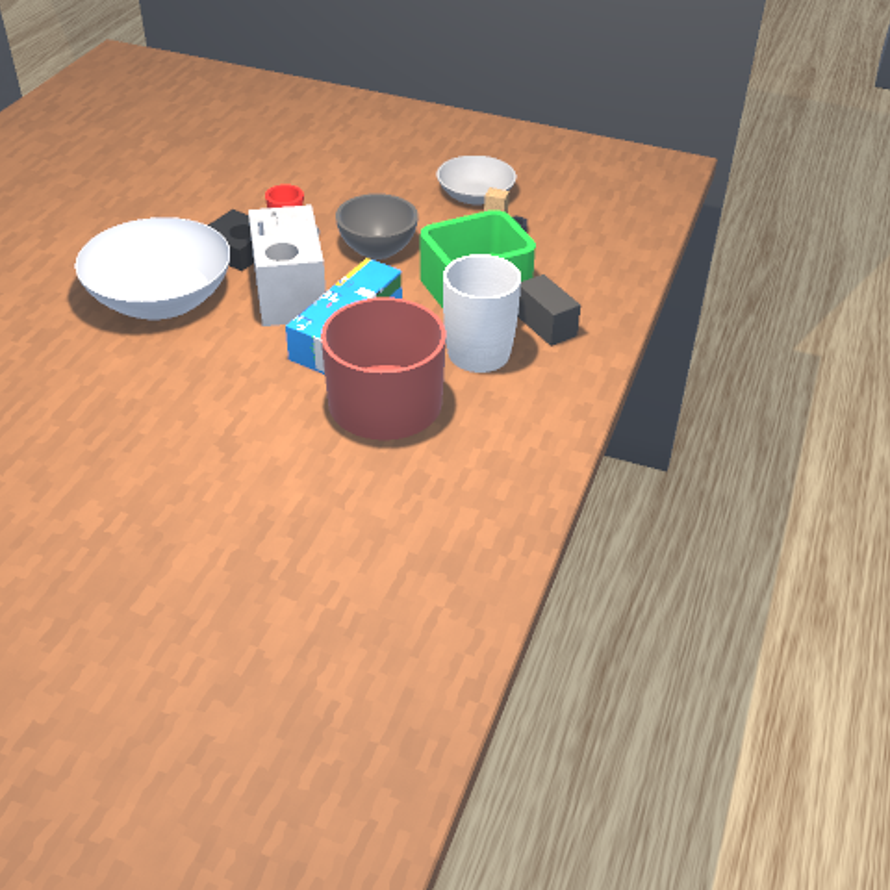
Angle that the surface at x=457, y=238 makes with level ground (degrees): 90
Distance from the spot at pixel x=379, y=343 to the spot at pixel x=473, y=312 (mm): 105
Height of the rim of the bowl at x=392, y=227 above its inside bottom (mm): 42
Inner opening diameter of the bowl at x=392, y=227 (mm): 84
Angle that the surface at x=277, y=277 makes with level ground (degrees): 90
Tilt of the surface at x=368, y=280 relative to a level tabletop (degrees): 0
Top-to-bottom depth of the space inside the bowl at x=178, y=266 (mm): 42
